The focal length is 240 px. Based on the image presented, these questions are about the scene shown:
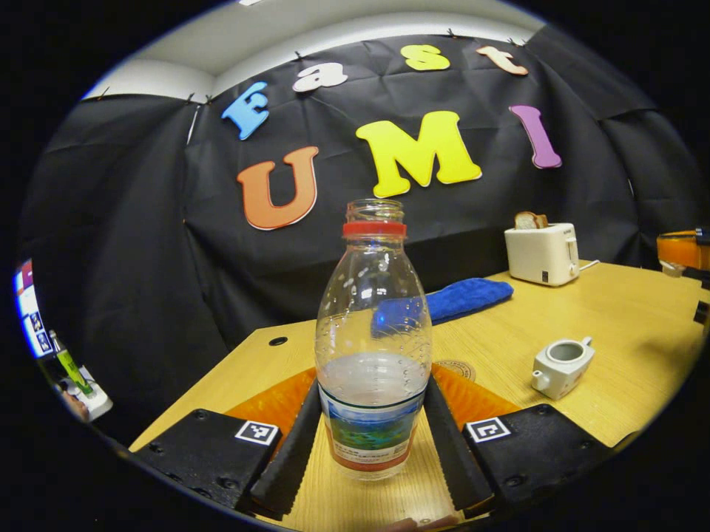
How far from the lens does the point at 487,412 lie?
71 mm

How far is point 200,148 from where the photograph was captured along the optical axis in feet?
2.278

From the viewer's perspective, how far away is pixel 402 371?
0.304 feet

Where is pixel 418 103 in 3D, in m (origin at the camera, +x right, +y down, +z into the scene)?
(0.193, -0.618, 0.585)

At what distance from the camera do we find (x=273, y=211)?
68.1cm

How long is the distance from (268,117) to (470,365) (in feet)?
3.348

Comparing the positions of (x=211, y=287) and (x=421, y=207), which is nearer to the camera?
(x=421, y=207)

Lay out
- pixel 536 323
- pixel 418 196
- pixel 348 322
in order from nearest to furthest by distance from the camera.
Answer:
pixel 348 322 < pixel 536 323 < pixel 418 196

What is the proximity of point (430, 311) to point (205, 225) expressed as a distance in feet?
2.518

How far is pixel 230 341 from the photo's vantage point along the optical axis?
2.391 ft

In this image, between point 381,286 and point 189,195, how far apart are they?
0.926m

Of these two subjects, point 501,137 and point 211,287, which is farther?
point 211,287

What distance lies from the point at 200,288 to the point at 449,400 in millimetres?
838

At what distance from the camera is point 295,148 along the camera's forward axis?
67.0 centimetres

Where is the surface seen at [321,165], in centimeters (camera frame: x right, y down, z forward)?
(-10.9, -35.1, 65.8)

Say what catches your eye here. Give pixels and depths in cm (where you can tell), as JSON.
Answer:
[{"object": "clear water bottle", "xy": [373, 332]}, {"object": "white teapot", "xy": [562, 366], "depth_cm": 13.2}, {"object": "small pale lid", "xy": [669, 270]}]

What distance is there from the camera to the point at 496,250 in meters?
0.616

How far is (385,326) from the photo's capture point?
9.3 cm
